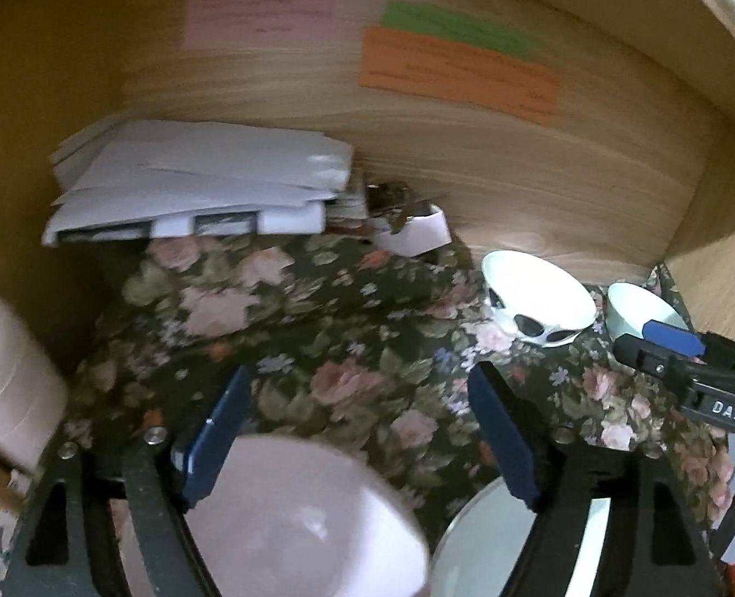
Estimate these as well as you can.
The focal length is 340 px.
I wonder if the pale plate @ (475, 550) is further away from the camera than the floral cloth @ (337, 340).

No.

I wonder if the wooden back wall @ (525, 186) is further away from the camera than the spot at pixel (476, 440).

Yes.

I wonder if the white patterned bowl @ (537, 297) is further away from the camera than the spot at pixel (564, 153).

Yes.

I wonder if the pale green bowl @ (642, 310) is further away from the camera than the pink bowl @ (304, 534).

Yes.

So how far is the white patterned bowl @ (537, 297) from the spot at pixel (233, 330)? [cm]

About 34.3 cm apart.

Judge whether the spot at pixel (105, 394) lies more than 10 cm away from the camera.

Yes.

